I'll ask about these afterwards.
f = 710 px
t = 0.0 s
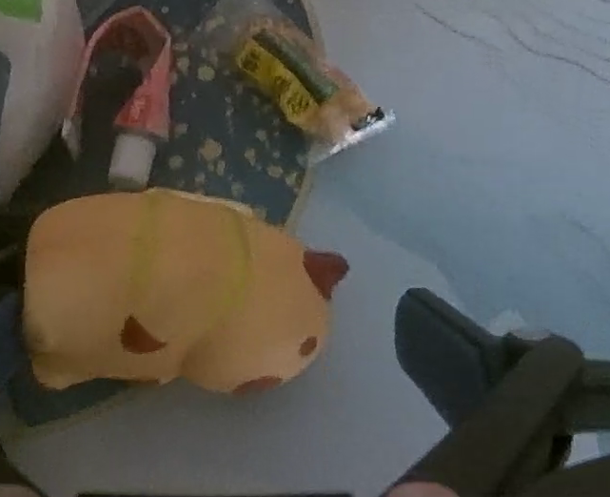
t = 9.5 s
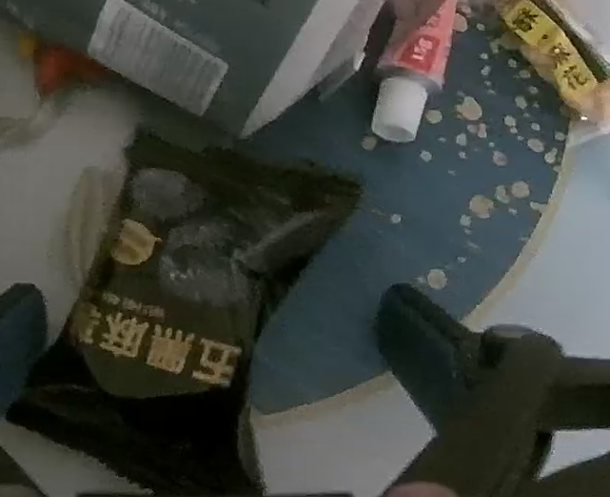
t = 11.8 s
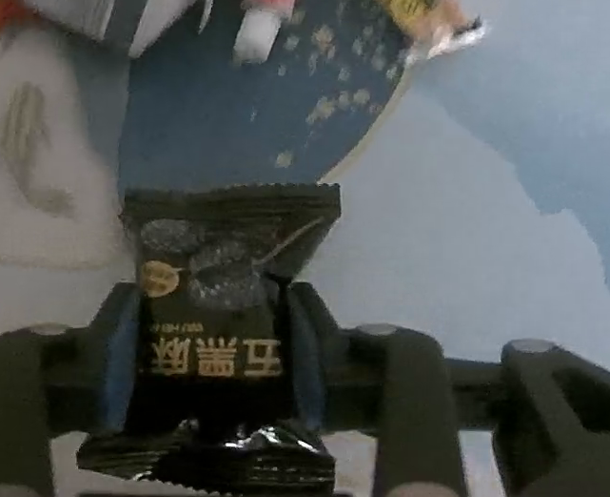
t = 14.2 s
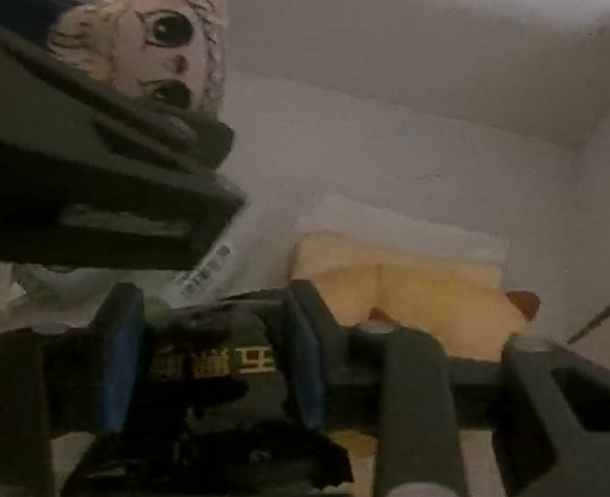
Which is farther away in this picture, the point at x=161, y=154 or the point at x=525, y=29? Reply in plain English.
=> I think the point at x=525, y=29.
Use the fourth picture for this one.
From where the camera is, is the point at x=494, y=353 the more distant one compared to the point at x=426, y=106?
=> no
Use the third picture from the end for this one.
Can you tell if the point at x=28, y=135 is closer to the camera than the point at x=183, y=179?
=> no
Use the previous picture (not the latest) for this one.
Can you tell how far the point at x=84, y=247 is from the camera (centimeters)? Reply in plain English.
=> It's 20.5 cm away.
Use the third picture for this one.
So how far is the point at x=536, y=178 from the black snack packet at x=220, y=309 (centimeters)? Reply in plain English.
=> They're about 13.6 cm apart.
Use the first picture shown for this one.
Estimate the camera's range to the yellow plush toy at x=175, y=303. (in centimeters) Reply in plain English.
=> That's 13.1 cm.
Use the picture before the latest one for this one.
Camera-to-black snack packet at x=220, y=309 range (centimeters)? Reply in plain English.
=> About 13.1 cm from the camera.
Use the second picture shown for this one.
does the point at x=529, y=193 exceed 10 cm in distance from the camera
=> yes
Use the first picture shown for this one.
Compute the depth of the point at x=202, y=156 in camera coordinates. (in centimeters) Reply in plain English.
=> Maybe 21.3 cm.
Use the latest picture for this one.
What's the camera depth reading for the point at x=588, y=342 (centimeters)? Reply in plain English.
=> Maybe 25.7 cm.
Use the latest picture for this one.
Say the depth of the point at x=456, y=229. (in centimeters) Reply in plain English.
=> It's 29.4 cm away.
